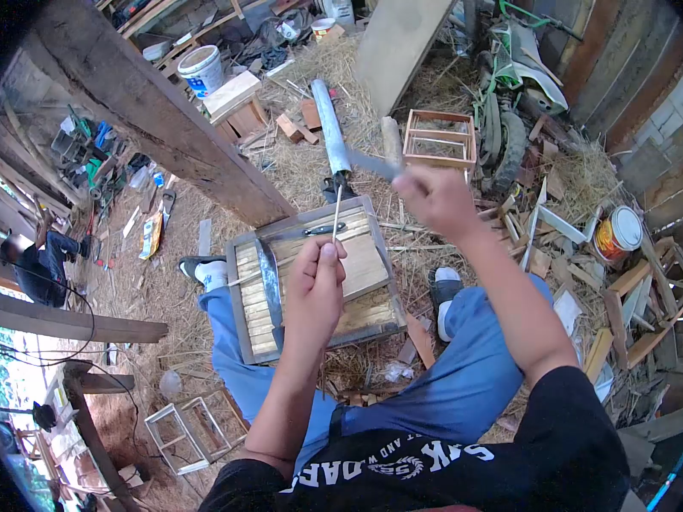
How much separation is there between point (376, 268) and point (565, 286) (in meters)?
0.864

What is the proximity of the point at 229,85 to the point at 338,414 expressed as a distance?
1483mm

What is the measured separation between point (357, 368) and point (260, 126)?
1238 millimetres

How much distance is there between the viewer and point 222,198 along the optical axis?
51.2 centimetres

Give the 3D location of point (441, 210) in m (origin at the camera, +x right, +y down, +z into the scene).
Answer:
(0.121, -0.056, 0.302)

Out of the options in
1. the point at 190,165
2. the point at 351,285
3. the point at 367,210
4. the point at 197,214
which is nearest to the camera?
the point at 190,165

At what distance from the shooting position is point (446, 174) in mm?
300

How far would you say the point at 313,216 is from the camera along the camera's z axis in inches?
25.88

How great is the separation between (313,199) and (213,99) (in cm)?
79.2

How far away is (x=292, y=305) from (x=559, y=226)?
1056 millimetres

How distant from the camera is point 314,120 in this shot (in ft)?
4.027

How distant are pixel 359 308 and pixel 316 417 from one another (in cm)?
26.8

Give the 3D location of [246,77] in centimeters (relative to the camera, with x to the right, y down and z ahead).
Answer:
(-50.3, -91.1, 105.2)

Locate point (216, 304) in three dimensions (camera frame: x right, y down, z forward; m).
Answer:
(-0.428, 0.162, 0.816)

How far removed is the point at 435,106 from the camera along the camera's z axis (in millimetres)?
1129

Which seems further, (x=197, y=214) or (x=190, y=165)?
(x=197, y=214)

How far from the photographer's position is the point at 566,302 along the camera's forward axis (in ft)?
2.406

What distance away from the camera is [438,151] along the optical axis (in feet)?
3.450

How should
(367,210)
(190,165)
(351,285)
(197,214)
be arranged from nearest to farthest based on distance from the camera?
1. (190,165)
2. (351,285)
3. (367,210)
4. (197,214)

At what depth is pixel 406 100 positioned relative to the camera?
1.090 m

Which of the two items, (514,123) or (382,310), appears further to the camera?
(514,123)

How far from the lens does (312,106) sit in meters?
1.253

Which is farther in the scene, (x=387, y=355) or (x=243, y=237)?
(x=387, y=355)
